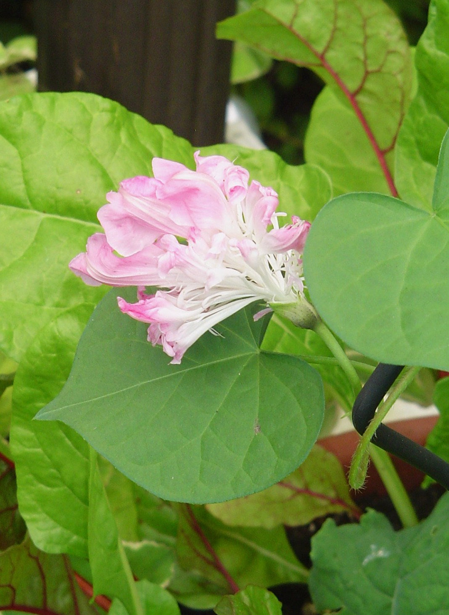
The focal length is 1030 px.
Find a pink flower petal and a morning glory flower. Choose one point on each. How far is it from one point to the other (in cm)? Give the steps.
Pink flower petal: pixel (115, 265), depth ~ 31.0 cm
Morning glory flower: pixel (195, 249), depth ~ 30.3 cm
Gap across the image ~ 2.4 cm
Depth gap = 31.0 - 30.3 = 0.7 cm
Total distance = sqrt(gap across the image**2 + depth gap**2) = sqrt(2.4**2 + 0.7**2) = 2.5 cm
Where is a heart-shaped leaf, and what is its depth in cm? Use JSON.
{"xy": [190, 406], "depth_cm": 32.0}
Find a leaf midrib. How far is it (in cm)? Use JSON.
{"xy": [154, 381], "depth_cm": 32.2}
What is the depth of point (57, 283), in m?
0.41
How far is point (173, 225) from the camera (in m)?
0.31
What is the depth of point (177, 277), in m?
0.31
